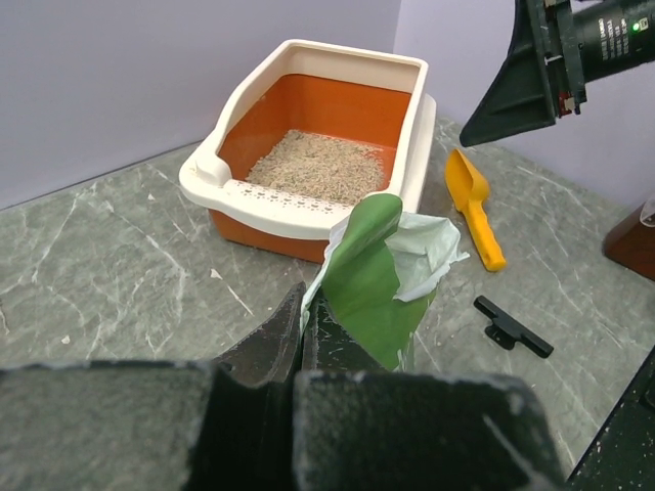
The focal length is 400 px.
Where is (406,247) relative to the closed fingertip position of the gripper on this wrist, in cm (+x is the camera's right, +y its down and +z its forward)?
(4.5, -1.8, 4.5)

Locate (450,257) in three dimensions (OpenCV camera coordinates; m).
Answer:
(0.061, 0.004, 0.196)

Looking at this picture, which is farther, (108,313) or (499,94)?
(108,313)

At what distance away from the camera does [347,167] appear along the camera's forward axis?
0.672 meters

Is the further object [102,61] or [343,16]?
[343,16]

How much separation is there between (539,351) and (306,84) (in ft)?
1.811

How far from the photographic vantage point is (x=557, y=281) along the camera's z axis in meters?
0.537

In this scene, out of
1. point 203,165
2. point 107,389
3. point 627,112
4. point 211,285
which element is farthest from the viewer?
point 627,112

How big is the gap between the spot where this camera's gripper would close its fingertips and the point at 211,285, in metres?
0.380

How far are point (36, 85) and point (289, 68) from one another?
1.215ft

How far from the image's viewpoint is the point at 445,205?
2.101ft

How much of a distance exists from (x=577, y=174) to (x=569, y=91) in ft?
1.656

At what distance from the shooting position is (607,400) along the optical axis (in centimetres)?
42.2

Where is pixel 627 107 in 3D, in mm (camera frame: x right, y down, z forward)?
(481, -224, 632)

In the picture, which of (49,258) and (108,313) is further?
(49,258)

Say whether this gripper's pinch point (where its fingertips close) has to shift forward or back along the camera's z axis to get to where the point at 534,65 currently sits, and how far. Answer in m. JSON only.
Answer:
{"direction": "forward", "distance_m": 0.161}

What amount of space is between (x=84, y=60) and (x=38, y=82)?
0.067 metres

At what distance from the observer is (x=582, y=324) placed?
19.25 inches

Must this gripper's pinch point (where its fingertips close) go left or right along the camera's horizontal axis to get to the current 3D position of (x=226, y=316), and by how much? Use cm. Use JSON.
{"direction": "left", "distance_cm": 11.1}

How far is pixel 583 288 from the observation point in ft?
1.742

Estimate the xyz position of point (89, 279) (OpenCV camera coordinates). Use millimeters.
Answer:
(-297, 40, 499)

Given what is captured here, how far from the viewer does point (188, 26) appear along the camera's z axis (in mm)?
626

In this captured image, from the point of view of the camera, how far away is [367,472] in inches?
1.15

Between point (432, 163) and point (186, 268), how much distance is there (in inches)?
18.17

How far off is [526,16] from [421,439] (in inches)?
14.08

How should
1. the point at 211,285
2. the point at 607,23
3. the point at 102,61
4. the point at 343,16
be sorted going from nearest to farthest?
the point at 607,23, the point at 211,285, the point at 102,61, the point at 343,16

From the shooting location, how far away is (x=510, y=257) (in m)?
0.565
